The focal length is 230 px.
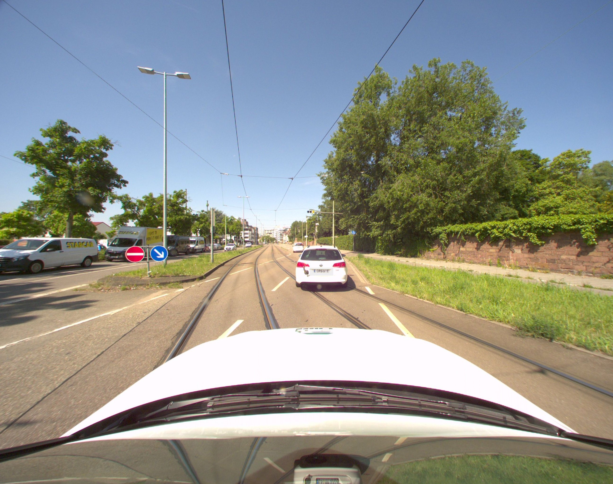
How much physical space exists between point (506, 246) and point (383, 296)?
1036 centimetres

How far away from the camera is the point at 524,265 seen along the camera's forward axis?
450 inches

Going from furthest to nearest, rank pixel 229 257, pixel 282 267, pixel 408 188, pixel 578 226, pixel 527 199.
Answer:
pixel 527 199
pixel 229 257
pixel 408 188
pixel 282 267
pixel 578 226

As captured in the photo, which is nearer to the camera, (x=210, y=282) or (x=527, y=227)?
(x=210, y=282)

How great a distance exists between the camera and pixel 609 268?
858 centimetres

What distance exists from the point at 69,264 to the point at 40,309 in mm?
11881

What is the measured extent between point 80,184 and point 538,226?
27970 millimetres

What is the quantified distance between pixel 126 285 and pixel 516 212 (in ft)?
202

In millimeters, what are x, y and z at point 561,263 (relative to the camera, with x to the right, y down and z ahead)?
(10934, 976, 9993)

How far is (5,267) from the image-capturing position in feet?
36.4

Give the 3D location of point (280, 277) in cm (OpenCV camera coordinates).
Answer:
(-138, 165, 1040)

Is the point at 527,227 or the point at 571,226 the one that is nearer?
the point at 571,226

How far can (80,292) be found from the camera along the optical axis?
712cm

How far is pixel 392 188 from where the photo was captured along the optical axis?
18.4 meters

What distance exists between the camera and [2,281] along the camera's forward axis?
1015cm

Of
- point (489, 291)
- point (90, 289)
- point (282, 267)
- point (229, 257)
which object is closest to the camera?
point (489, 291)

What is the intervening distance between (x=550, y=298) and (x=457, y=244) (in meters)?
11.1

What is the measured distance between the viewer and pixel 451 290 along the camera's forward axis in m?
6.62

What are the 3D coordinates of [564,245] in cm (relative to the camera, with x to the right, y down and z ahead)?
(1096, 22, 992)

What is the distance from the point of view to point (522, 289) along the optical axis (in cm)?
620

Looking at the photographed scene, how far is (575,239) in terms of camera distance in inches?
371

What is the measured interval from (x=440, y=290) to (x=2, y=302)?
38.2 ft

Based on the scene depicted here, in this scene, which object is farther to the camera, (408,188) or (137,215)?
(137,215)
